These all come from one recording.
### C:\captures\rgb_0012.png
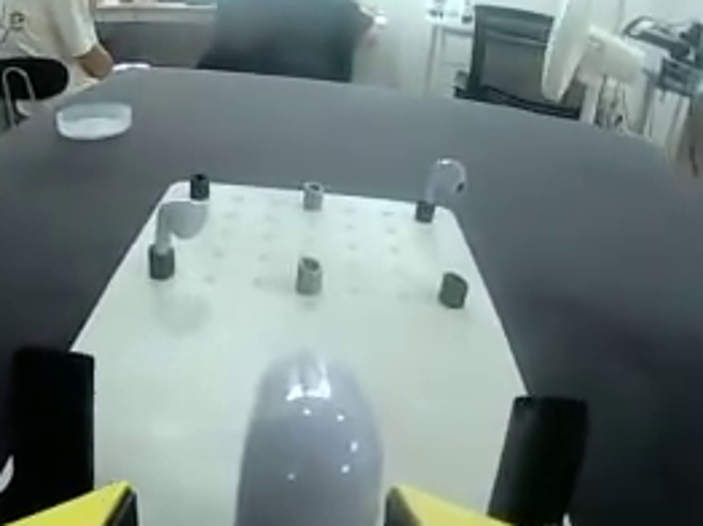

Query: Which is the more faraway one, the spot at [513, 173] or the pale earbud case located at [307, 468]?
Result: The spot at [513, 173].
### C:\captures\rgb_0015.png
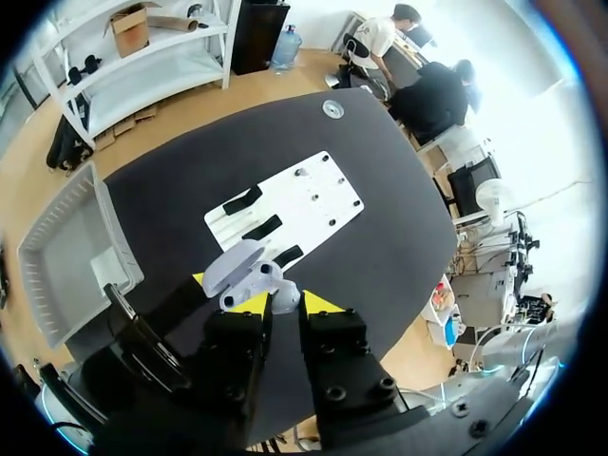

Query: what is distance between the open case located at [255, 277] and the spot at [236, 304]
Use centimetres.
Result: ~2.3 cm.
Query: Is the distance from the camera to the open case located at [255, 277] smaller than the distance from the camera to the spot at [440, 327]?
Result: Yes.
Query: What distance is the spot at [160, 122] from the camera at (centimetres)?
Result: ~105.8 cm.
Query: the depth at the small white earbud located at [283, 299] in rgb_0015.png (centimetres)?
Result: ~11.1 cm.
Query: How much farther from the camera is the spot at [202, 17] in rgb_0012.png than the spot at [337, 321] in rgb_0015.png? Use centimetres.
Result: 179.9 cm.
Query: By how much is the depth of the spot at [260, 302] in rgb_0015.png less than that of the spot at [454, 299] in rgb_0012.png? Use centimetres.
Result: 13.4 cm.
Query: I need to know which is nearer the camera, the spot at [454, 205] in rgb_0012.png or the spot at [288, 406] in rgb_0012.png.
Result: The spot at [288, 406] in rgb_0012.png.
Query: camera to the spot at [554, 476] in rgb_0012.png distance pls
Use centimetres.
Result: ~12.0 cm.
